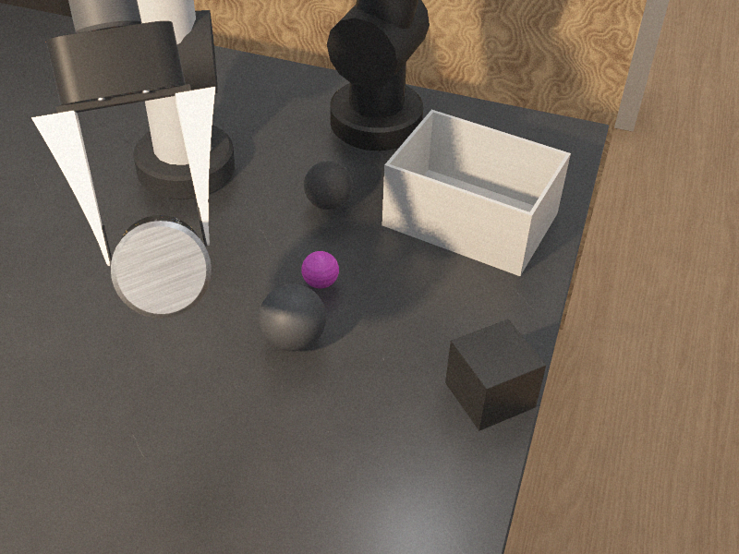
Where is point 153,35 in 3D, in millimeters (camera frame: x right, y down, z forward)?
(-166, -185, 704)

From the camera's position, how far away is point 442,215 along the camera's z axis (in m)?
1.003

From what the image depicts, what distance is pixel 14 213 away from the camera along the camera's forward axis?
41.73 inches

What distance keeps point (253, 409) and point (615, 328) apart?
49.65 inches

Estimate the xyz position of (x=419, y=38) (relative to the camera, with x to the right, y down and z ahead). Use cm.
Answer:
(6.1, -28.9, 110.8)

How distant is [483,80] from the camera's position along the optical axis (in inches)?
63.06

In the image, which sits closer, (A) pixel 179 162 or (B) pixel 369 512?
(B) pixel 369 512

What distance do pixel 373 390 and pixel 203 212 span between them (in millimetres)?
262

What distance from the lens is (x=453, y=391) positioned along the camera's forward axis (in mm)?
886

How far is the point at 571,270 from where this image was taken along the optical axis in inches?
39.90

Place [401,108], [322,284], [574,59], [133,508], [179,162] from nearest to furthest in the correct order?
1. [133,508]
2. [322,284]
3. [179,162]
4. [401,108]
5. [574,59]

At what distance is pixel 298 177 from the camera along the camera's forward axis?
111.8 centimetres

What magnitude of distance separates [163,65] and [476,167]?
1.573 ft

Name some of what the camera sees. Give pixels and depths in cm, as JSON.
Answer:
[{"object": "block", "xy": [494, 374], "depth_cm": 82.5}, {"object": "bin", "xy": [479, 173], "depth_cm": 109.3}, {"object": "can", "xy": [161, 267], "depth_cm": 68.7}, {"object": "ball", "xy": [328, 185], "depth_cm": 103.6}]

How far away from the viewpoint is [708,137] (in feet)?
8.055

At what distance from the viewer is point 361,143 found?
3.774ft

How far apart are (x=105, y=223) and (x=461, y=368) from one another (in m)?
0.460

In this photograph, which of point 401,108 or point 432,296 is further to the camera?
point 401,108
